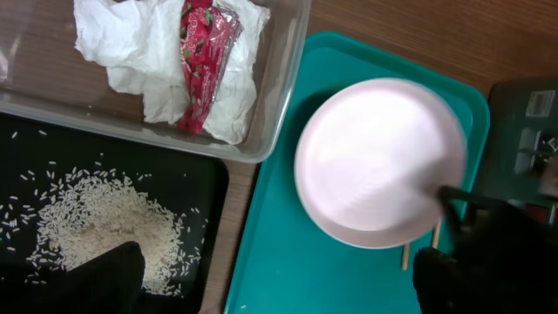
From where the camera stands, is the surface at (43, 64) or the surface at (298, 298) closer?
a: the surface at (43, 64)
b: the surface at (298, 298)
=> a
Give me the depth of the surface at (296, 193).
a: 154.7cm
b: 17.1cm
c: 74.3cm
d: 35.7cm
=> d
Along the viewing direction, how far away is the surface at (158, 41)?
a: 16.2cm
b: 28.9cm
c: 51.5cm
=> b
